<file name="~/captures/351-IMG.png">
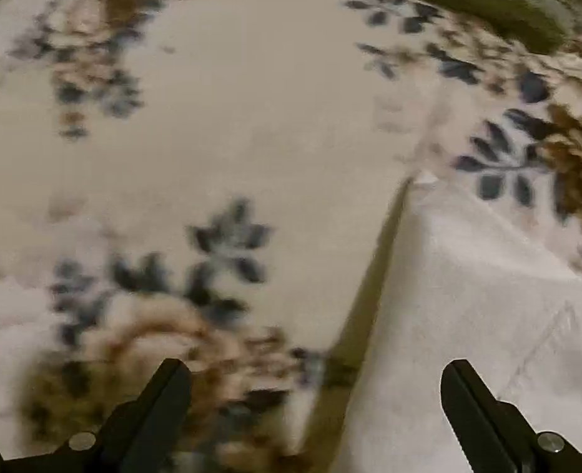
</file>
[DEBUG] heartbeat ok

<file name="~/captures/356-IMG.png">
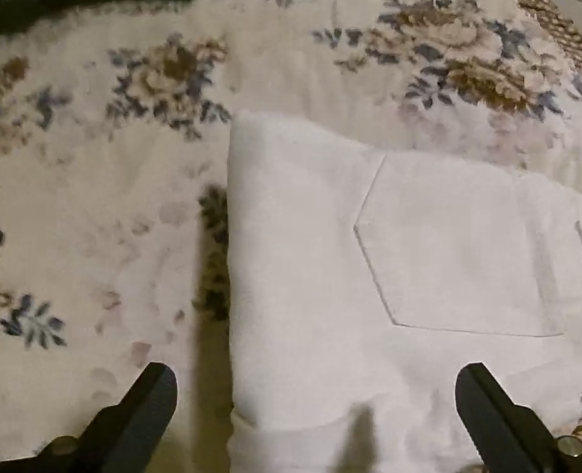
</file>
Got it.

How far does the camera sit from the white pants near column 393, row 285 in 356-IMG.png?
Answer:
About 18.2 centimeters.
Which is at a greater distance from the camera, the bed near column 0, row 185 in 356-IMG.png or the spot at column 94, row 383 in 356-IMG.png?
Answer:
The bed near column 0, row 185 in 356-IMG.png.
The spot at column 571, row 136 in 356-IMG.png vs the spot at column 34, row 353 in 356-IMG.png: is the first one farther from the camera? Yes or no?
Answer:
Yes.
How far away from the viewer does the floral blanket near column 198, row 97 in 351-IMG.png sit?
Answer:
About 23.5 centimeters.
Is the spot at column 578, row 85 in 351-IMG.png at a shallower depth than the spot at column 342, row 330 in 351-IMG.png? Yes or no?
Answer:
No.
